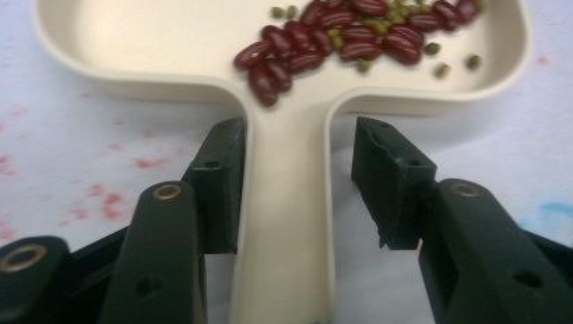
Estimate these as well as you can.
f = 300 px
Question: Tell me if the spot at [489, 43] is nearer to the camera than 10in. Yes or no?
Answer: Yes.

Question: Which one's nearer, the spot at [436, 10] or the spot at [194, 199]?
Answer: The spot at [194, 199].

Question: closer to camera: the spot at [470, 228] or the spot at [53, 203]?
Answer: The spot at [470, 228].

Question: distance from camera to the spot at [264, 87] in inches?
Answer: 4in.

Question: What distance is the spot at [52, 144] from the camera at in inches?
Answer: 4in.

